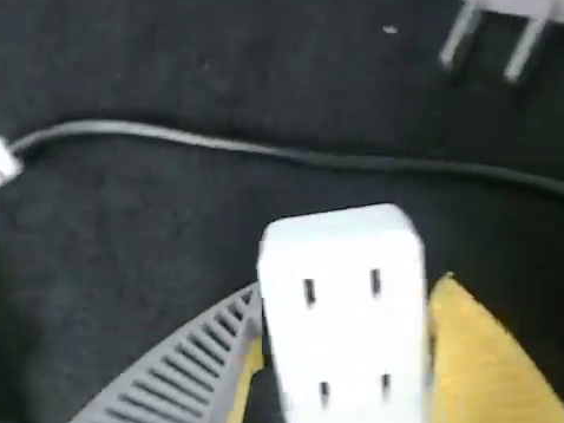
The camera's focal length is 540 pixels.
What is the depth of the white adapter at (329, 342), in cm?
10.1
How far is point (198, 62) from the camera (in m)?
0.107
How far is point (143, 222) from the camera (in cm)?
11.4
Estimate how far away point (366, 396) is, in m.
0.104
